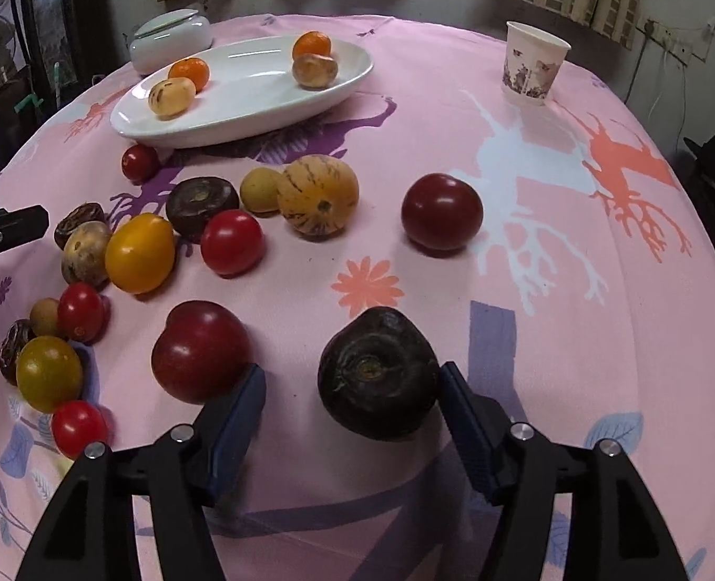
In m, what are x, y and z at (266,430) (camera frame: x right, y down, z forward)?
(-0.036, 0.056, 0.116)

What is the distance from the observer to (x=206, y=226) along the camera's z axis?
6.03 inches

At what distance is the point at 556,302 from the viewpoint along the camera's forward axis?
0.14m

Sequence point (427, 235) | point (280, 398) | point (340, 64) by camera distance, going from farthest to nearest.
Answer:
point (340, 64)
point (427, 235)
point (280, 398)

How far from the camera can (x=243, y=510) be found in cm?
9.8

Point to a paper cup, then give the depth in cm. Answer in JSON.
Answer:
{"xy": [533, 69], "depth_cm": 23.3}

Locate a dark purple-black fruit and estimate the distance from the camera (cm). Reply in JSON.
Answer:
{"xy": [378, 371], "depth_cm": 10.9}

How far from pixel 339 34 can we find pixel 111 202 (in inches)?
15.23

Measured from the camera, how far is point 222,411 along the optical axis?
0.276 feet

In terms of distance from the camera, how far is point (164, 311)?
142 millimetres

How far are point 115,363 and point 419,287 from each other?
6.19 inches

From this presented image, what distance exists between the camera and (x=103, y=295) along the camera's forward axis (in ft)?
0.47

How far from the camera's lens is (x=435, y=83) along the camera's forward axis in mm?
277

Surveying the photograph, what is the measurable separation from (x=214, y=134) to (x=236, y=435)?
18.3 centimetres

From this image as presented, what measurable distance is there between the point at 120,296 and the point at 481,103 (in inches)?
13.02

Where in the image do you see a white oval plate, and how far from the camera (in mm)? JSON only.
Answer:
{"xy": [231, 132], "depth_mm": 183}

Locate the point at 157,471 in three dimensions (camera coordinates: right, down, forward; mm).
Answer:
(-47, 43, 57)

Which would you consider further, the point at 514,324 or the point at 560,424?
the point at 514,324

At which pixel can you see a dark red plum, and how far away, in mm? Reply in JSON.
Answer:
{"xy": [200, 353], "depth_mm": 99}

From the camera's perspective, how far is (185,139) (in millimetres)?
177

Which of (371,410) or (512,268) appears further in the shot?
(512,268)
